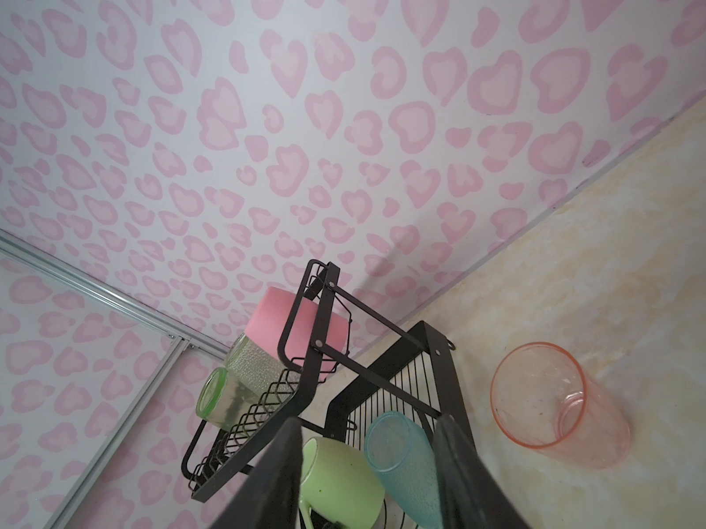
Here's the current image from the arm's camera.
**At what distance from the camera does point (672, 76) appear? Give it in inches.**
13.9

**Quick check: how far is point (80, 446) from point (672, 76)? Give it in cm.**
118.0

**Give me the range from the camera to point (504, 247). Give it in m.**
0.521

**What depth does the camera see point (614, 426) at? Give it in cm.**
22.6

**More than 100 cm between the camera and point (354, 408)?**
No

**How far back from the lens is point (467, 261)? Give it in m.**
0.572

